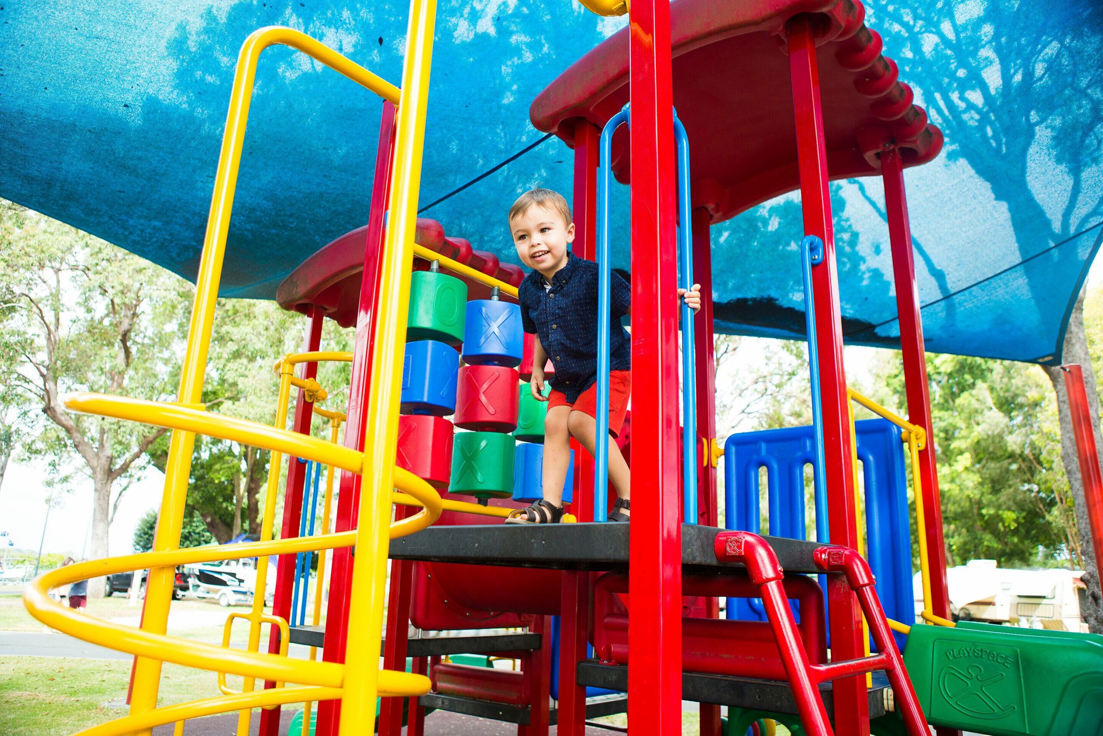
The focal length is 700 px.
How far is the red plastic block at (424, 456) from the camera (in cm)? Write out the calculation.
Edges: (437, 416), (437, 489)
Real size ~ 37.4 cm
Size in the image = 489 - 416 = 73 px
Distance = focal length * real size / size in the image = 700 * 37.4 / 73 = 358.6 cm
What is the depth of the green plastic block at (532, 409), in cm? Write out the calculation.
Edges: (527, 382), (519, 440)
Real size ~ 36.3 cm
Size in the image = sqrt((527 - 519)**2 + (440 - 382)**2) = 59 px
Distance = focal length * real size / size in the image = 700 * 36.3 / 59 = 430.7 cm
